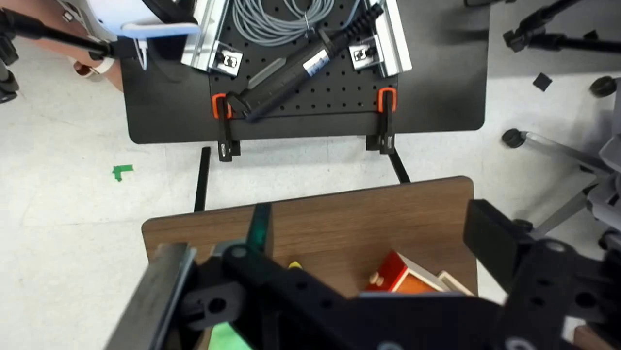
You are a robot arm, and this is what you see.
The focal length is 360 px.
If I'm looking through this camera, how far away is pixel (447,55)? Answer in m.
0.620 meters
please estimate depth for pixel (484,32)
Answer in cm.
61.7 centimeters
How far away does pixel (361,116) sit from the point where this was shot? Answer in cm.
63.2 centimeters
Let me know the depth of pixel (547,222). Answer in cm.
142.6 centimeters
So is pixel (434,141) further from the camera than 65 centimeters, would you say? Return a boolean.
true
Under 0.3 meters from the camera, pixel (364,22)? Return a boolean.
false
